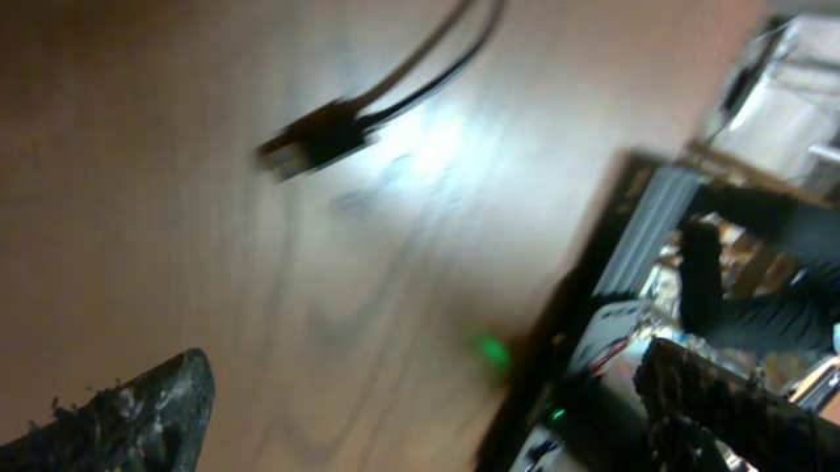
Tell me if the plug is further right than the fingers.
(A) No
(B) Yes
-> A
If the end effector travels 20 centimetres straight along where it's pointed, does it stop short of the plug?
(A) No
(B) Yes
-> A
Find the gripper-frame vertical offset from the pointing axis to the plug.
(A) 3.7 centimetres up
(B) 3.7 centimetres down
-> A
